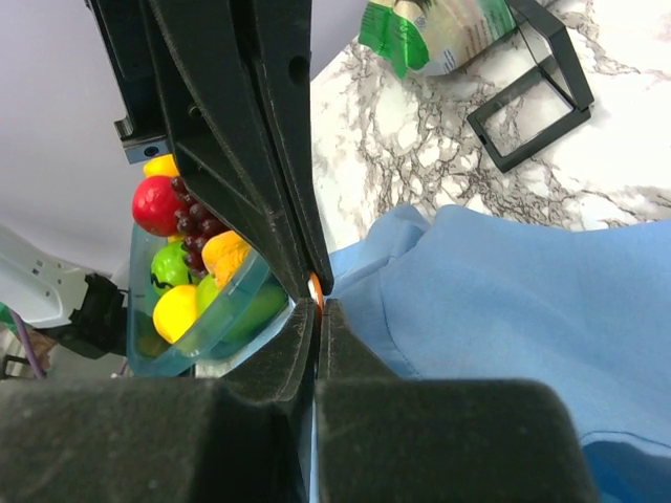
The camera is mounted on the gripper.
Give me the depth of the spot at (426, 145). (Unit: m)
About 0.385 meters.

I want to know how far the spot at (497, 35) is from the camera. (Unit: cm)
About 35.4 centimeters.

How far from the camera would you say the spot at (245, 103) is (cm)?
About 12.7 centimeters.

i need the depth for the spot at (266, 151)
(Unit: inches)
About 5.3 inches.

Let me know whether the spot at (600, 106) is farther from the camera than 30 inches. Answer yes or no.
No.

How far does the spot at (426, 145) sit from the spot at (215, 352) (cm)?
About 28.8 centimeters.

